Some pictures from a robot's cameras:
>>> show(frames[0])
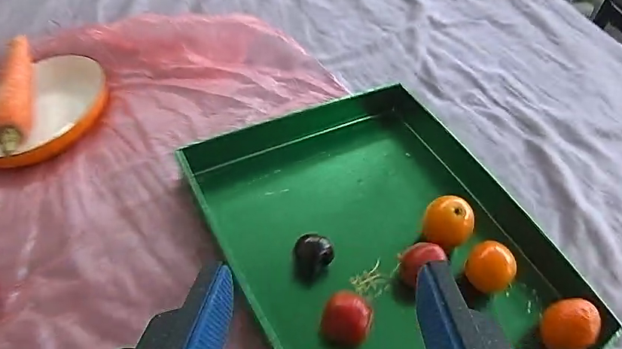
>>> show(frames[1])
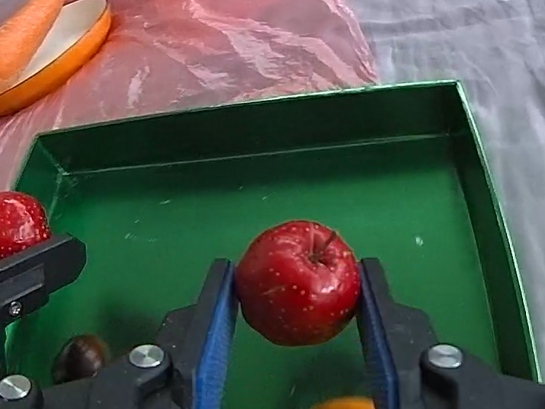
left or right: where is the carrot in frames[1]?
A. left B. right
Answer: A. left
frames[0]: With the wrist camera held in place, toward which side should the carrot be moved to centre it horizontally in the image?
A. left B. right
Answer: B. right
